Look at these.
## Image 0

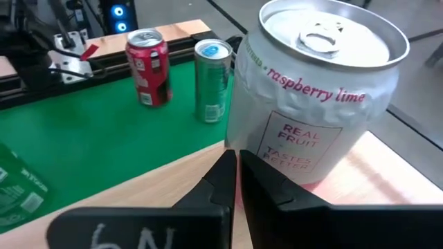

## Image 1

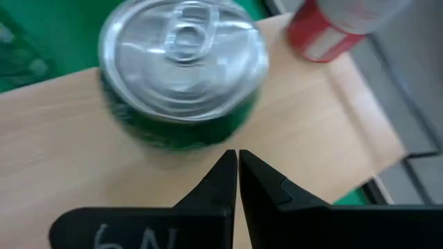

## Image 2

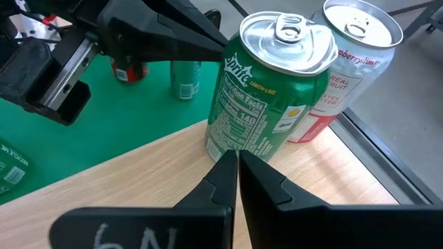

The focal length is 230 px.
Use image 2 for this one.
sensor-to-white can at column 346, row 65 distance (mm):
142
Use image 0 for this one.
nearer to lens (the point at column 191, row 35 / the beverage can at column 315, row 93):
beverage can at column 315, row 93
